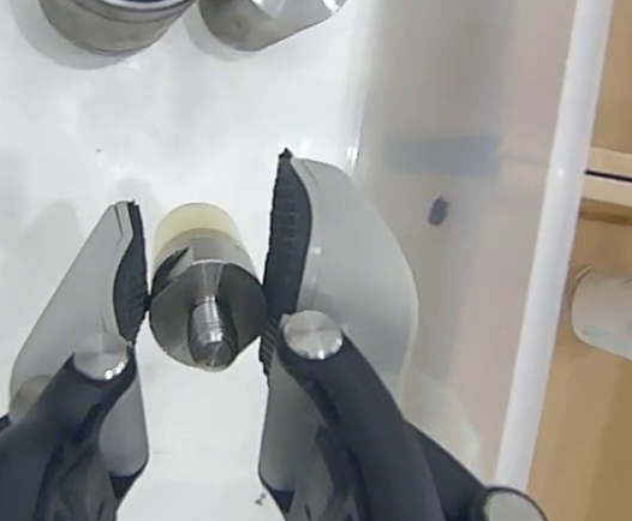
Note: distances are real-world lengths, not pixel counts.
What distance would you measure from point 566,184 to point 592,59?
34mm

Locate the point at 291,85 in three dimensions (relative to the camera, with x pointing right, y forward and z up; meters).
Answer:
(-0.011, 0.225, 0.069)

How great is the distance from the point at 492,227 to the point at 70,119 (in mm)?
146

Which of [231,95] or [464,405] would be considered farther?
[231,95]

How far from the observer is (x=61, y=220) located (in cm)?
19.9

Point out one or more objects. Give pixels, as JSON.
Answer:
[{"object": "small silver metal cylinder", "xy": [197, 310]}]

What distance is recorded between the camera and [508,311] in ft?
0.562

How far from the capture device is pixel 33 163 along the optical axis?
19.1 cm

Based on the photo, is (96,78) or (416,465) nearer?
(416,465)

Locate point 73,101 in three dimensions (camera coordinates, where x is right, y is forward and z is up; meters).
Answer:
(-0.087, 0.192, 0.057)

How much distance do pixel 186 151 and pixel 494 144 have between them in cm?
10.8

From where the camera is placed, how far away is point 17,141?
18.7cm

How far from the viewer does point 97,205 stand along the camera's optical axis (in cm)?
20.3

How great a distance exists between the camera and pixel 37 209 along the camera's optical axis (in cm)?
19.5

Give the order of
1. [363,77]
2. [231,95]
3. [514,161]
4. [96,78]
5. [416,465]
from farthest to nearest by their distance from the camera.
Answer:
[363,77] → [231,95] → [96,78] → [514,161] → [416,465]

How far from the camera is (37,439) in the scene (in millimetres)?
73

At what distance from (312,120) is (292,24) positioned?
63mm

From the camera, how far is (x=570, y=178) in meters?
0.162
